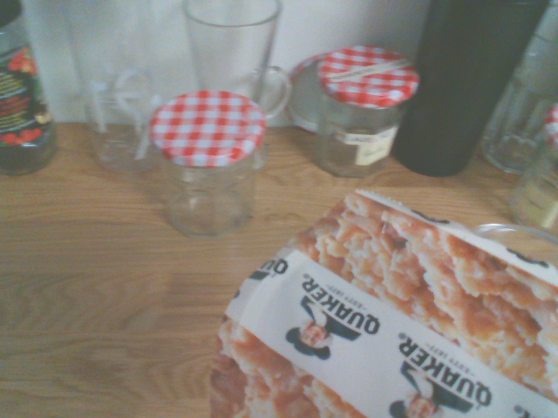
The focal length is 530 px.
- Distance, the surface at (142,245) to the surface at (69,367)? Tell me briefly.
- Around 10.8cm.
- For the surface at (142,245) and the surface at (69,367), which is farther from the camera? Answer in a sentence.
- I'd go with the surface at (142,245).
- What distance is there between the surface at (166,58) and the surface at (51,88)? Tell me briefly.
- Somewhere around 11.4cm.
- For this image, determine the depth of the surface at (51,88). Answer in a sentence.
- Its depth is about 49.6cm.
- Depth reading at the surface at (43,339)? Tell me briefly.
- 36.2cm from the camera.
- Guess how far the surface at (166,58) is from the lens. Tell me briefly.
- Roughly 47.7cm from the viewpoint.
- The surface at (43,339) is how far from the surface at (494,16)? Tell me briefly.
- Estimated: 38.1cm.
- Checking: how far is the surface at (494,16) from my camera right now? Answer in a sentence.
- The depth is 37.0cm.
